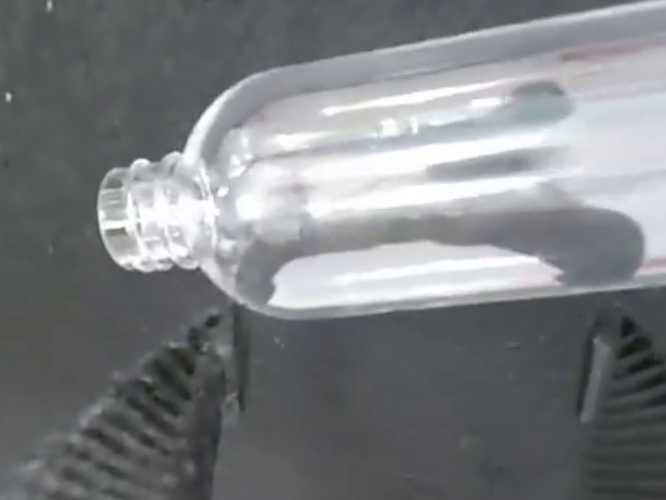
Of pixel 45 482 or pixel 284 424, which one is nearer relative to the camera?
pixel 45 482

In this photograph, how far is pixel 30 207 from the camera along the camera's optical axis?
0.509 ft

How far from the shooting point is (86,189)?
0.152 m

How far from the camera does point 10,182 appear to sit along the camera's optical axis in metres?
0.153

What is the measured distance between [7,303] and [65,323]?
0.013 metres

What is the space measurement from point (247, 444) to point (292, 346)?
32 millimetres

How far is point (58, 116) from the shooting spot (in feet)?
0.477

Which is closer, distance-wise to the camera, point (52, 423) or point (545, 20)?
point (545, 20)

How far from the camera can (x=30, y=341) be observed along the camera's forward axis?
0.171 meters

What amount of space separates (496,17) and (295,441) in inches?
4.19

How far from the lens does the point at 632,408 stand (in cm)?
10.3

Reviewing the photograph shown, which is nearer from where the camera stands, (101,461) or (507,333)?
(101,461)

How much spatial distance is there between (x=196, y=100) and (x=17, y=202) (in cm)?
4.6

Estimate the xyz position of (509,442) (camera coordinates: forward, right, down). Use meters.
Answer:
(0.176, 0.040, 0.044)

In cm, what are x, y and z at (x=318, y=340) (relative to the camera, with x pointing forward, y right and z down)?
(16.7, -0.3, 2.0)

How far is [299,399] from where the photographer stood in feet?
0.574

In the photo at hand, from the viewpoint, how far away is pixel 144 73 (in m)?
0.140

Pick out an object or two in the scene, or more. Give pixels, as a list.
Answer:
- uncapped bottle (486, 154)
